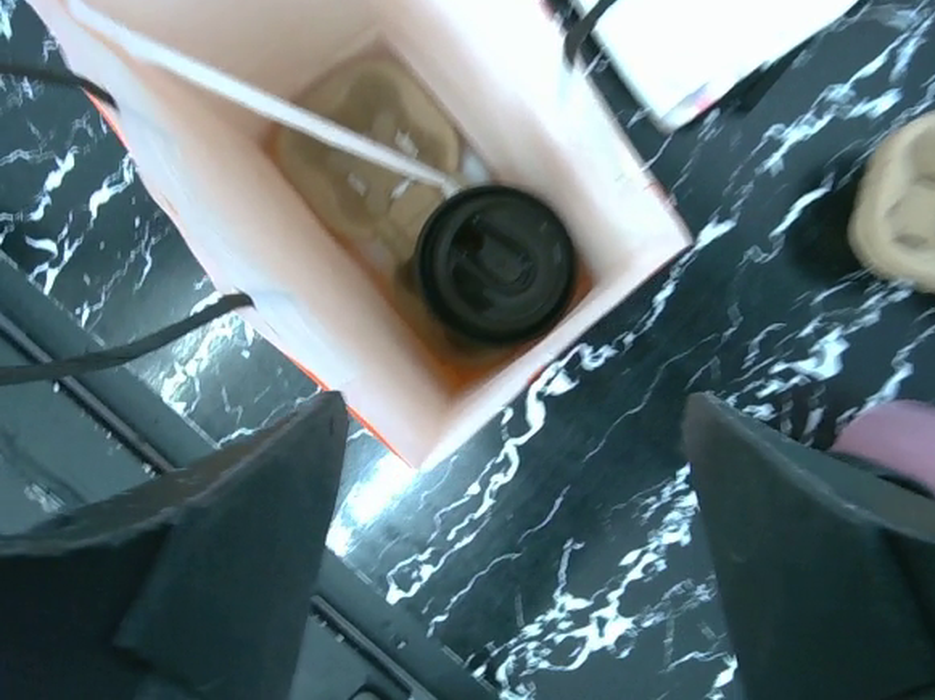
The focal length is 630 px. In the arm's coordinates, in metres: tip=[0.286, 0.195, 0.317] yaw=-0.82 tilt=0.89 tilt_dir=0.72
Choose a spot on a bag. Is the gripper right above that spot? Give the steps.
Bag: pixel (181, 20)
Going straight down, the gripper lands at: (503, 355)
Error right in the picture ≈ -0.143 m
Error up in the picture ≈ 0.156 m
Picture right, in the arm's axes = (cos(yaw), sin(yaw)) = (cos(-0.82), sin(-0.82)) = (0.682, -0.731)
Picture up, in the arm's axes = (-sin(yaw), cos(yaw)) = (0.731, 0.682)
Move = error right × picture right + error up × picture up = -0.143 × (0.682, -0.731) + 0.156 × (0.731, 0.682) = (0.017, 0.211) m
Target = tip + move = (0.286, 0.195) + (0.017, 0.211) = (0.303, 0.406) m
Length of the move = √(0.017² + 0.211²) = 0.212 m
Lined up (within 0.02 m)? 0.212 ≥ 0.02, so no
